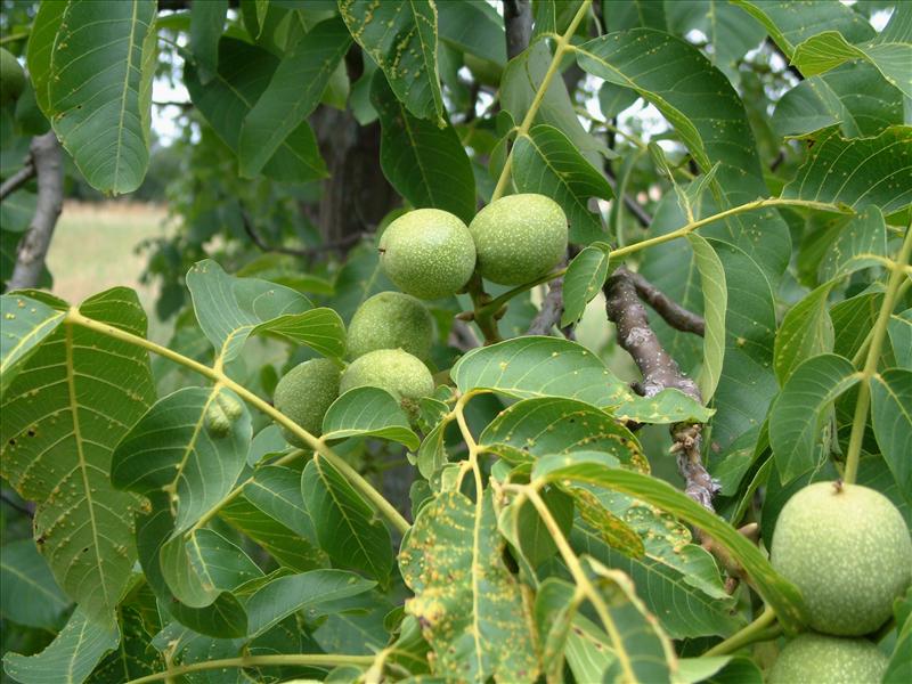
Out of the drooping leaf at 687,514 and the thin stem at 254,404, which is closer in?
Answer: The drooping leaf.
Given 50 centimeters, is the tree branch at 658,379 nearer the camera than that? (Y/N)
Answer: N.
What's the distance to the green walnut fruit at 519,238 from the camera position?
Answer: 69.0 centimeters.
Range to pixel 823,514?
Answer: 53.5 centimeters.
